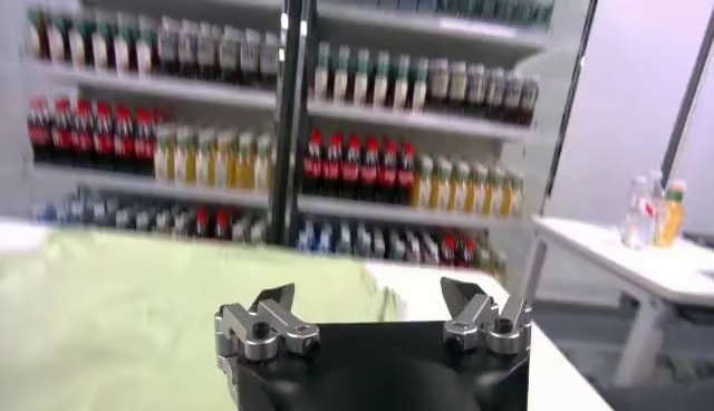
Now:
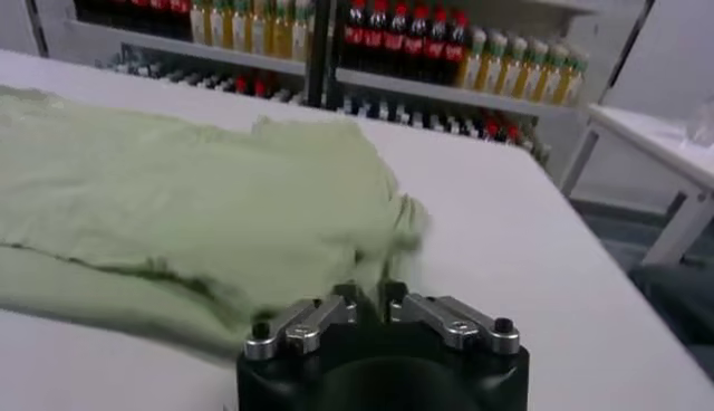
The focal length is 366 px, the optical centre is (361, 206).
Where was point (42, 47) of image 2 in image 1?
out of view
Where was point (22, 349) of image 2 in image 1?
out of view
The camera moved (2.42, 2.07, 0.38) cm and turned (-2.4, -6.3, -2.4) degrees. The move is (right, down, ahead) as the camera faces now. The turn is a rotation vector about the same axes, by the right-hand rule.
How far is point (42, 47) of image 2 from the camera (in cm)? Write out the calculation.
Same point in image 1: out of view, so can't triangulate
Depth by eye ≈ 125.6 cm
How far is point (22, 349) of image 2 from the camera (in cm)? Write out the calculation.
Same point in image 1: out of view, so can't triangulate
Depth by eye ≈ 22.0 cm
